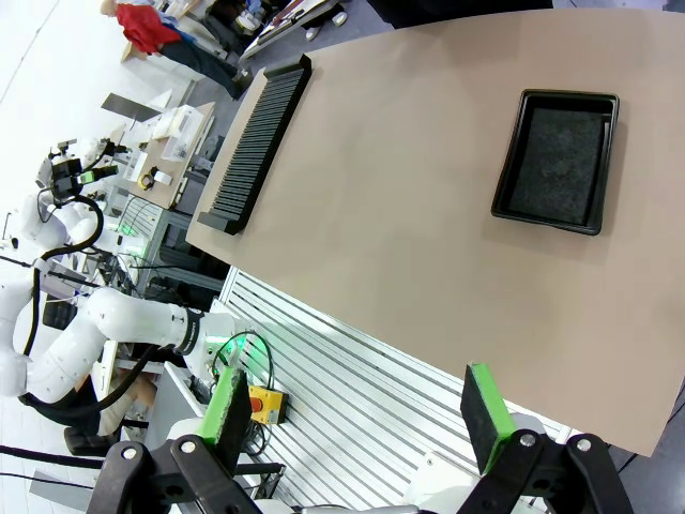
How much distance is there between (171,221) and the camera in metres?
1.883

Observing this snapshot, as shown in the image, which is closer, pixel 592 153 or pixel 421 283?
pixel 592 153

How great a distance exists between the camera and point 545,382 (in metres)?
0.373

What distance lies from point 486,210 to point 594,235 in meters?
0.159

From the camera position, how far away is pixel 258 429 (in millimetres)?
885

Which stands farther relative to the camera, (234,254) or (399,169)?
(234,254)

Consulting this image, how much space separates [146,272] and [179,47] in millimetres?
2302

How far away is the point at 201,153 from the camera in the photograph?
6.765ft

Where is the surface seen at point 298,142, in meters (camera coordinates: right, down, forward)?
(-0.103, -0.274, 0.829)

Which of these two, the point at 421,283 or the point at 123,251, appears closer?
the point at 421,283

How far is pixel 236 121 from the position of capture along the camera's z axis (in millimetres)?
1100

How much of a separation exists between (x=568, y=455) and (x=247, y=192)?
2.827ft

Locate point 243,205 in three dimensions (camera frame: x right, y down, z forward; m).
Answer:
(-0.233, -0.139, 0.862)

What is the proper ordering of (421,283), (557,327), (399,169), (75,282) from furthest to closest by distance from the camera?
1. (75,282)
2. (399,169)
3. (421,283)
4. (557,327)

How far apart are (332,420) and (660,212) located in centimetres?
68.3

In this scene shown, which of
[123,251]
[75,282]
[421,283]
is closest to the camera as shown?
[421,283]

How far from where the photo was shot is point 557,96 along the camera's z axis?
41.2 cm

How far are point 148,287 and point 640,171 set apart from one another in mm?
2208

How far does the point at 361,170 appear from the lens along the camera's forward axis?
0.664m

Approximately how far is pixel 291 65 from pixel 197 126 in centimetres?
116.8

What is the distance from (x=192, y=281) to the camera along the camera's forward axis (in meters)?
2.048

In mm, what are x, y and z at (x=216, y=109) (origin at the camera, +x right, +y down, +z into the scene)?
(-1370, -1671, 3752)

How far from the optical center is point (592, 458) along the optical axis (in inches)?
3.12
